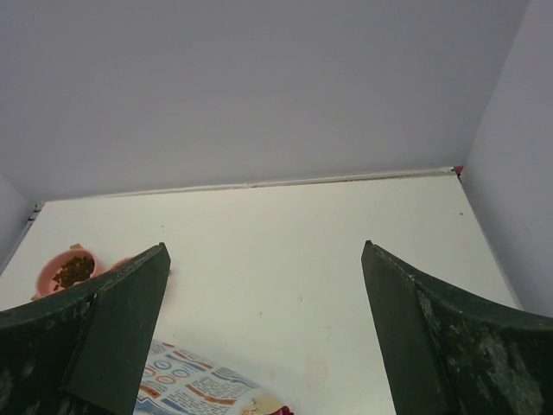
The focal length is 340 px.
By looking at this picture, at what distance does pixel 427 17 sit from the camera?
60.5 centimetres

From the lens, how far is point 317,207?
0.827 meters

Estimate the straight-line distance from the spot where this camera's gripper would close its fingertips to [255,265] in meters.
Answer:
0.598

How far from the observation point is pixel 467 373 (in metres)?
0.069

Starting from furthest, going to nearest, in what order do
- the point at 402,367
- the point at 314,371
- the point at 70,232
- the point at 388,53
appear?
the point at 70,232 → the point at 388,53 → the point at 314,371 → the point at 402,367

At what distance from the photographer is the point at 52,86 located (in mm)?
705

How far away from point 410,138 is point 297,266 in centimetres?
41.0

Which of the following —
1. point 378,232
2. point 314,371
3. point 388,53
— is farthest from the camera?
point 378,232

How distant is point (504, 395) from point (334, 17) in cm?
66.7

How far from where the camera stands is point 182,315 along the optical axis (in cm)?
67.7

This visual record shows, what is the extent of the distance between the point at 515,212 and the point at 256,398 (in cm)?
59.8

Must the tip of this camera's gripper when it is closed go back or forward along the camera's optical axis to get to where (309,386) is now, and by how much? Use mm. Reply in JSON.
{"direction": "forward", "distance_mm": 418}

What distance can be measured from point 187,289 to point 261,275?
15.8 centimetres

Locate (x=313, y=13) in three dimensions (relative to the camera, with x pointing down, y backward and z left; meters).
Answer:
(-0.349, -0.600, -0.061)

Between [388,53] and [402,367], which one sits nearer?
[402,367]

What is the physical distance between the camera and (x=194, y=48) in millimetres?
648

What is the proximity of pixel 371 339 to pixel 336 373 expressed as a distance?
3.48 inches

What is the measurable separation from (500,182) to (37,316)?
824mm

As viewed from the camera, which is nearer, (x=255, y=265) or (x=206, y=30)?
(x=206, y=30)

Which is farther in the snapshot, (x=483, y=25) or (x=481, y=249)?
(x=481, y=249)

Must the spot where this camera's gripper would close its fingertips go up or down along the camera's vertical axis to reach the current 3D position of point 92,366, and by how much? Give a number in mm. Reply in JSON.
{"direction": "down", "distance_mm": 22}

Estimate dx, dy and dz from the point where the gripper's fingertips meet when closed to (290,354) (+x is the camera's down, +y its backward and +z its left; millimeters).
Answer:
(240, -458, -27)

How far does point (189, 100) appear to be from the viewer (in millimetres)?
732

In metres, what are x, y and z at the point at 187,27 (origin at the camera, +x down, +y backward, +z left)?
(-0.334, -0.618, 0.169)

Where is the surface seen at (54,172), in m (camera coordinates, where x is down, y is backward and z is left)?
(-0.098, -0.888, 0.593)

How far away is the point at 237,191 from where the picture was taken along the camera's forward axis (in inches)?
35.09

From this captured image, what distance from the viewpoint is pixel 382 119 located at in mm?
769
